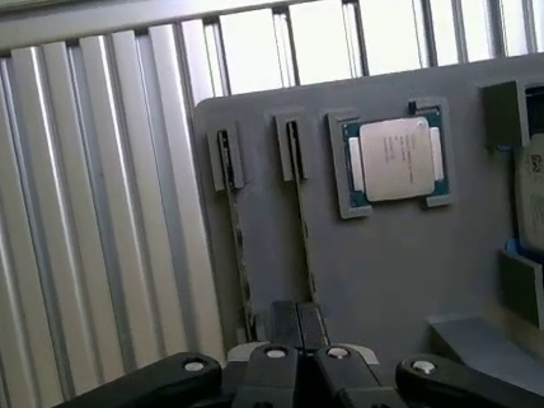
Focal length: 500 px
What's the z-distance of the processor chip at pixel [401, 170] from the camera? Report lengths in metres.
Its depth is about 0.268 m.
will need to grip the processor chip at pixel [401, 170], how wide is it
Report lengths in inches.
Best guess: 1.5 in.
